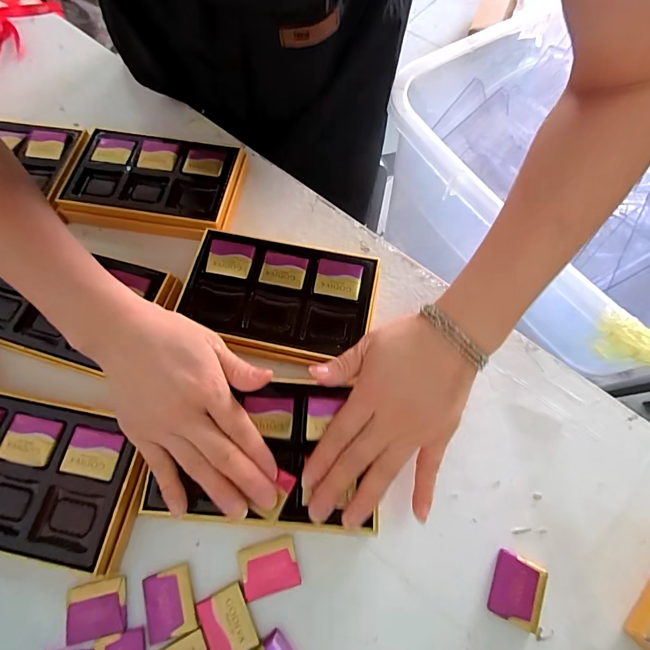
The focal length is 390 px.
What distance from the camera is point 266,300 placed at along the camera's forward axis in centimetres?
33.6

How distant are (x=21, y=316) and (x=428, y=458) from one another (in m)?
0.347

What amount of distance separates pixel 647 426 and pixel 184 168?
470 millimetres

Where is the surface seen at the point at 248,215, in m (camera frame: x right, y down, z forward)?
(-0.081, -0.116, 0.401)

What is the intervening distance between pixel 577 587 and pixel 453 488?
0.097 m

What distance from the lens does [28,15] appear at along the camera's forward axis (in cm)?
50.9

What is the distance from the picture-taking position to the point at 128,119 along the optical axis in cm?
45.2

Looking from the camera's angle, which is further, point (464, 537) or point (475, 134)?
point (475, 134)

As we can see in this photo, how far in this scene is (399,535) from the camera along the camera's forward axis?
29.4 cm

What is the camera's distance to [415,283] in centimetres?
37.4

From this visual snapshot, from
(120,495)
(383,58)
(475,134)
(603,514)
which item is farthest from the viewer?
(475,134)

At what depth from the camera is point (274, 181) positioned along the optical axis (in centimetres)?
41.8

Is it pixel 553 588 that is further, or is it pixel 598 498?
pixel 598 498

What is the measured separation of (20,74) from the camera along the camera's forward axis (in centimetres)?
47.8

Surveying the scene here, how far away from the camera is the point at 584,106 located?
0.831ft

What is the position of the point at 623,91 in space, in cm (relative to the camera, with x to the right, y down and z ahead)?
(18.2, -14.3, 24.0)

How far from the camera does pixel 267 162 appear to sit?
0.427 metres

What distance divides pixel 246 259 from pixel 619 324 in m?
0.356

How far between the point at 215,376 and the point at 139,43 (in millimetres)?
397

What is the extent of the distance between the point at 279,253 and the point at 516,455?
25.9 cm

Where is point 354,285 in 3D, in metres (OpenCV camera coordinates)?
(0.025, -0.035, 0.336)

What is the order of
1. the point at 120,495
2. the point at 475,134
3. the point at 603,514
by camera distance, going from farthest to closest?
1. the point at 475,134
2. the point at 603,514
3. the point at 120,495

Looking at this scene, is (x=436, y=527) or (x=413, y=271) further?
(x=413, y=271)
